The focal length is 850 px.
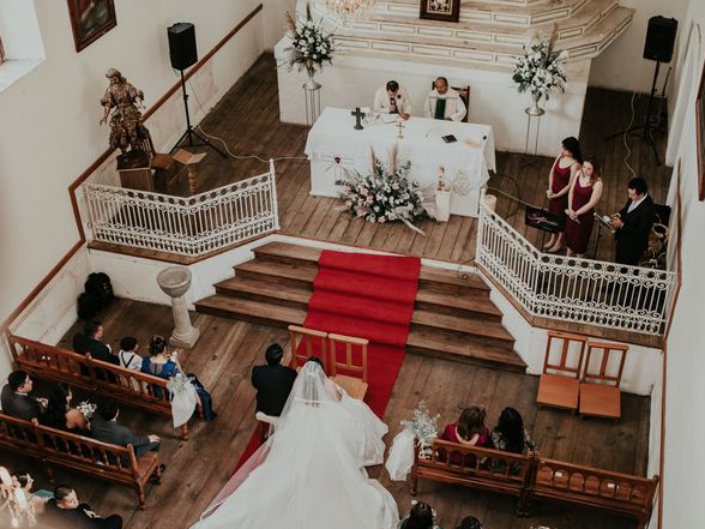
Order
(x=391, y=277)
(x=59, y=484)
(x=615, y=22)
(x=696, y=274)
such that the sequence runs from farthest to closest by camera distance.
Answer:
(x=615, y=22)
(x=391, y=277)
(x=59, y=484)
(x=696, y=274)

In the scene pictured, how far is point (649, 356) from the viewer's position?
8999mm

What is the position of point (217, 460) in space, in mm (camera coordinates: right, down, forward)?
(-1385, 2007, 8700)

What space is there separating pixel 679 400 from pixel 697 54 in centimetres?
506

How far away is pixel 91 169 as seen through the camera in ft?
34.2

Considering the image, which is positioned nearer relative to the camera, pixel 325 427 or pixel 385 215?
pixel 325 427

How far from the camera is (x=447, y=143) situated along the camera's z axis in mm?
10906

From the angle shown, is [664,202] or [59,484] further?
[664,202]

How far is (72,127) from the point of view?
995 centimetres

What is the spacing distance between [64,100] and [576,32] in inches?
275

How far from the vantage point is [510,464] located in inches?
316

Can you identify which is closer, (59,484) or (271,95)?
(59,484)

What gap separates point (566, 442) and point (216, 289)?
4656 mm

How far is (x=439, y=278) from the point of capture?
10202 mm

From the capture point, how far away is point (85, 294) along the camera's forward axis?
10.4 m

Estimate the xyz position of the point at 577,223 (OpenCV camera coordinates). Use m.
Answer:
(2.53, -0.46, 9.51)

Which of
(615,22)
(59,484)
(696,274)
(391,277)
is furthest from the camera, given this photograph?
(615,22)

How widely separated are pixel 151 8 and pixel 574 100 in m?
5.91

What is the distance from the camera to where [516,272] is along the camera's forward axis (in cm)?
966

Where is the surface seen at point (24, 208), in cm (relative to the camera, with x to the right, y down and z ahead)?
(-358, -61, 922)

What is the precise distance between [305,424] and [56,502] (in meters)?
2.32

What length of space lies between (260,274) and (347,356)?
1.98 m

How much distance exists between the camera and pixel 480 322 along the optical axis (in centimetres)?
1000
